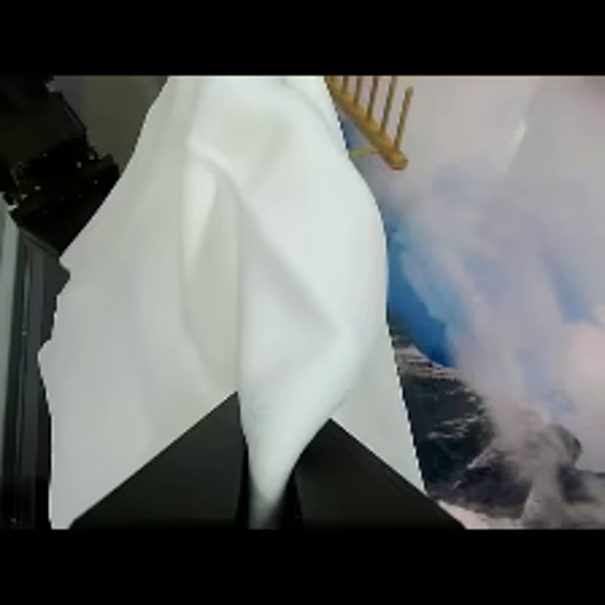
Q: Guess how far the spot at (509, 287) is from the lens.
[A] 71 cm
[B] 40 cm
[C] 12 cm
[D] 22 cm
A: [A] 71 cm
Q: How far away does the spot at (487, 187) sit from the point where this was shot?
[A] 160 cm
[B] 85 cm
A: [B] 85 cm
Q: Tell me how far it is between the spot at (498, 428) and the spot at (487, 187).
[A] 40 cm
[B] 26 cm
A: [A] 40 cm
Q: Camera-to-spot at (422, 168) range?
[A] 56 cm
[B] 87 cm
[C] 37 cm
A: [B] 87 cm
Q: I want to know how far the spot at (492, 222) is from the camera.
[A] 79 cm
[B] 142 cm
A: [A] 79 cm
